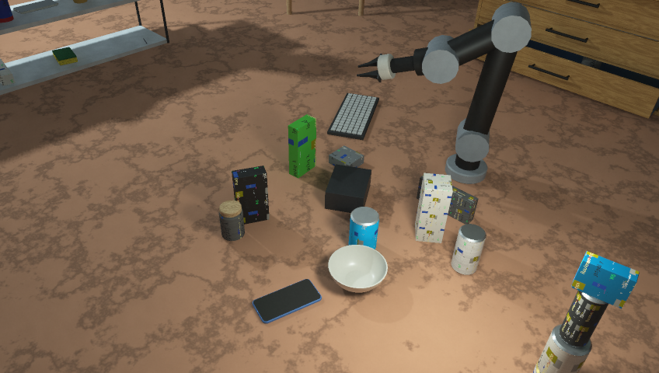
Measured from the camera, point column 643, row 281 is 1.3 m away.
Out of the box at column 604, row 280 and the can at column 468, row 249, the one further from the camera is the can.
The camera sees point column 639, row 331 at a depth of 1.2 m.
